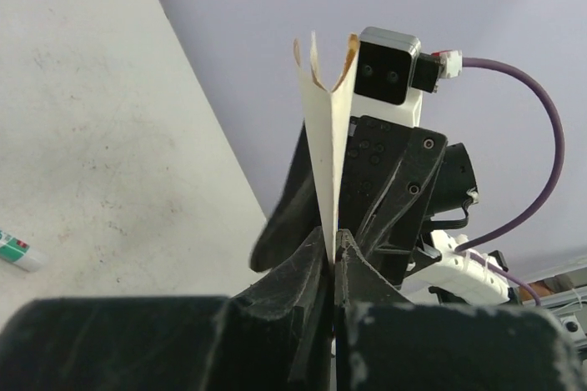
**How far should I advance the hand so its fingertips are level with the glue stick at pixel <12, 249>? Measure in inches. Answer in a sentence.**
The remaining forward travel before the fingers are even with the glue stick at pixel <12, 249> is 3.5 inches.

**does the gripper need to shift right to line up with the glue stick at pixel <12, 249>
Write 1 for yes and 0 for no.**
0

